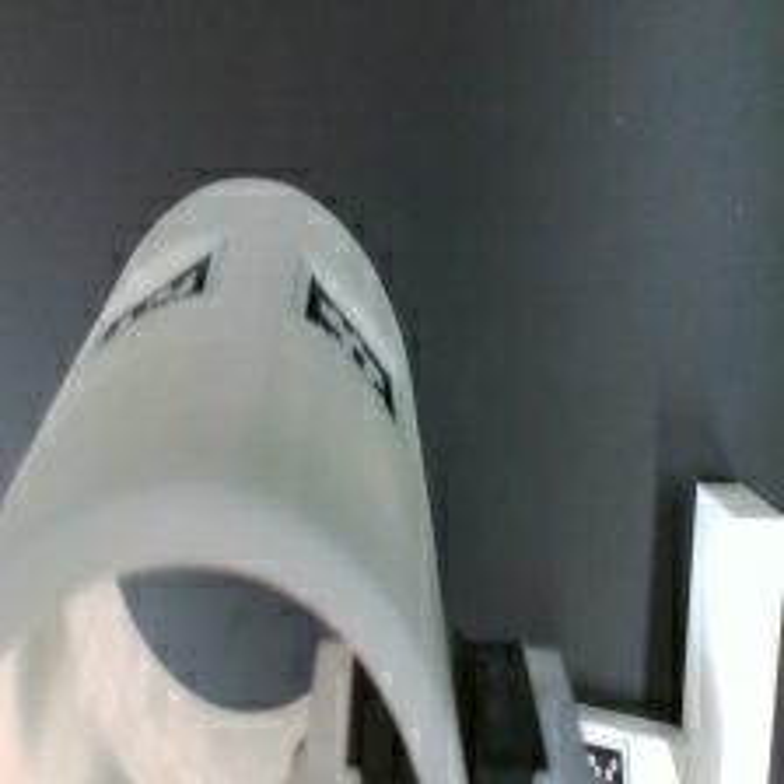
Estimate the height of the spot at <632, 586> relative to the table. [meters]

0.000 m.

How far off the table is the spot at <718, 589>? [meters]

0.022 m.

